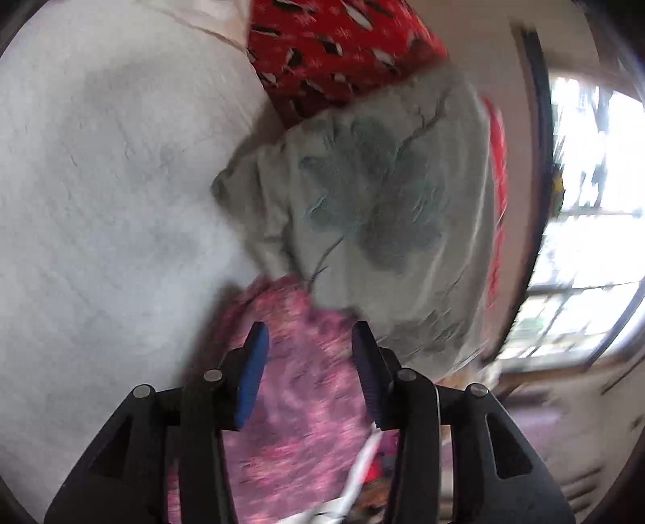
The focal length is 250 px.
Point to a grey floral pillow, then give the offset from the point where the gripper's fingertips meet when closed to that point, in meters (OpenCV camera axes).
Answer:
[375, 210], offset (0.054, -0.085, 0.082)

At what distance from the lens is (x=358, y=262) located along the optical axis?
246 mm

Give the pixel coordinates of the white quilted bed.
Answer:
(101, 202)

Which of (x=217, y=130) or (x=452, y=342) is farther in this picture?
(x=452, y=342)

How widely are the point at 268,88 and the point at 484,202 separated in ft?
0.96

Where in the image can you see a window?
(597, 210)

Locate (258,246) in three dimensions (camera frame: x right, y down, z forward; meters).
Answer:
(-0.053, -0.019, 0.227)

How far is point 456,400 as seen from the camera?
0.07m

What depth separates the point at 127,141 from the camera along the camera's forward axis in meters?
0.12

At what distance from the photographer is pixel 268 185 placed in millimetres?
184

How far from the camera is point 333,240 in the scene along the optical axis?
0.22 meters

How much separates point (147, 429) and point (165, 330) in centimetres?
11.0

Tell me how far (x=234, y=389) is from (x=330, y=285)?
0.604 ft

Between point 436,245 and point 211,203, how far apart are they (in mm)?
225

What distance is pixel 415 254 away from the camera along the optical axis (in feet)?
0.81

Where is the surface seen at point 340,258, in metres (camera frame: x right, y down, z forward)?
(0.024, -0.008, 0.237)

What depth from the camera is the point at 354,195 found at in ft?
0.67

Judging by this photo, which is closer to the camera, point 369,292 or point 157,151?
point 157,151

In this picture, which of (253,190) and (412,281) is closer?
(253,190)

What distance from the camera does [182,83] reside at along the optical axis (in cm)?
14.7
